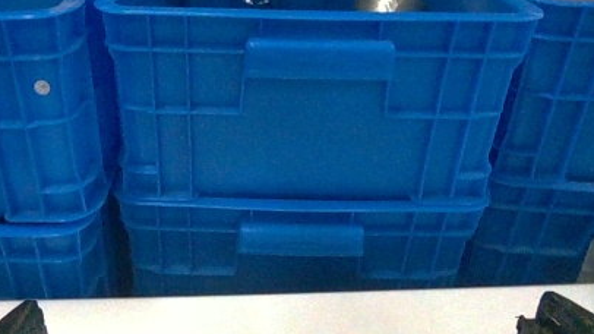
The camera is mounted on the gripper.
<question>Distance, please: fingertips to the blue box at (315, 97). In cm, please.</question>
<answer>About 34.7 cm.</answer>
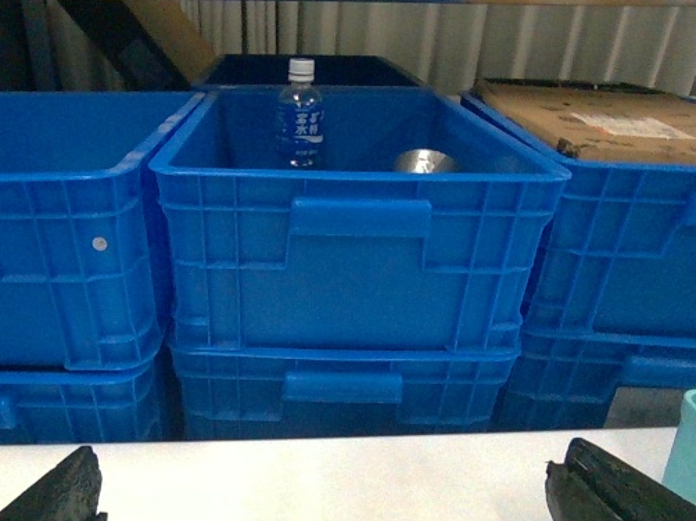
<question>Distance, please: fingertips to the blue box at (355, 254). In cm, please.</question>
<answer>About 35.0 cm.</answer>
